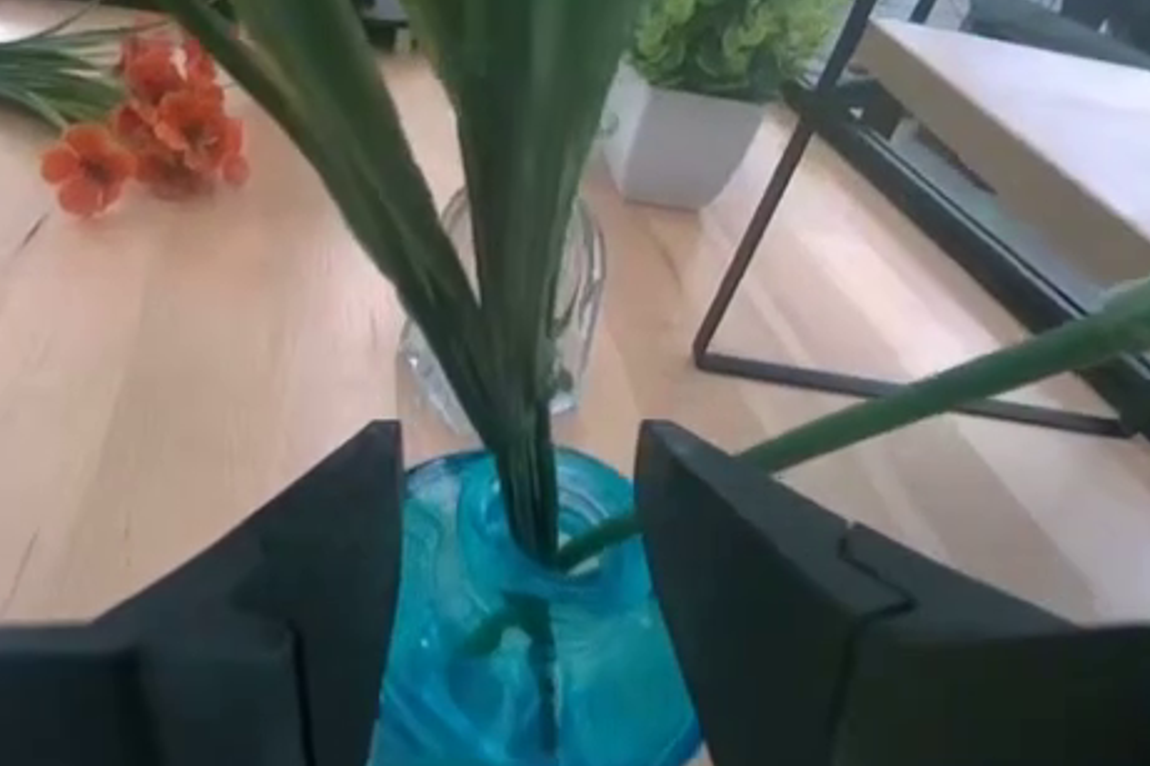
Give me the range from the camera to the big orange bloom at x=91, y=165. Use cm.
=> Around 33.4 centimeters.
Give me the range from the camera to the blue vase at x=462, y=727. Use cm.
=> Around 12.4 centimeters.
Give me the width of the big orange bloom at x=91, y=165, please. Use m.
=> Something like 0.033 meters.
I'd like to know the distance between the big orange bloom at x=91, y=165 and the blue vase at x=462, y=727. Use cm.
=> The distance is about 29.0 centimeters.
